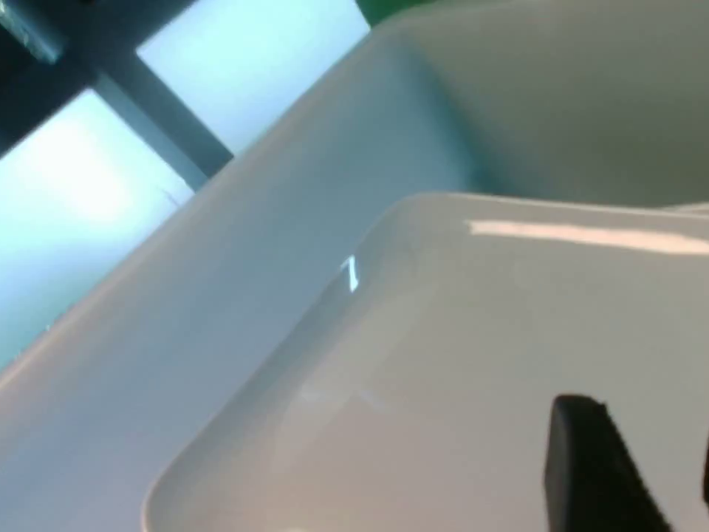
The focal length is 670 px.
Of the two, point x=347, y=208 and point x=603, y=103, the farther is point x=347, y=208.
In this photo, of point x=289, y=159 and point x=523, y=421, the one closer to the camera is point x=523, y=421.
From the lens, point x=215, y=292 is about 37.7 cm away.
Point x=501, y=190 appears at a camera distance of 45.3 cm.
